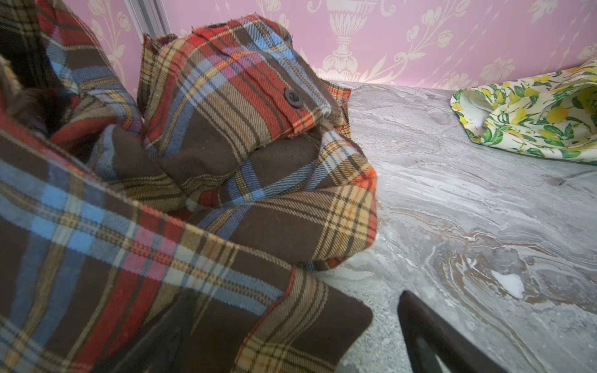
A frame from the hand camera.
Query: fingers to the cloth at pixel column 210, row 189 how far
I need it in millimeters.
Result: It's 76 millimeters.
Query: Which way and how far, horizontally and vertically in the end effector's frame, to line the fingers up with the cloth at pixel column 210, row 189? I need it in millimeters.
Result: Move 50 millimeters left and 28 millimeters up.
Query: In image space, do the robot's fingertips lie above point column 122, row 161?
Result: No.
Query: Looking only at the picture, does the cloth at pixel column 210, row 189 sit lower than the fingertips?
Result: No.
